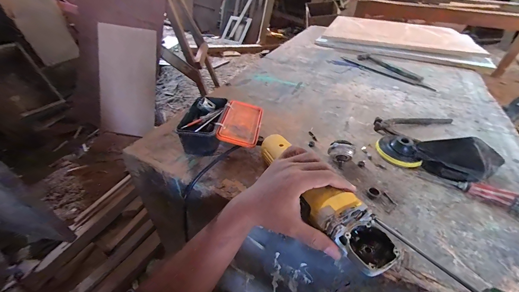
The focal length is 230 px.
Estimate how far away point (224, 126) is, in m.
0.449
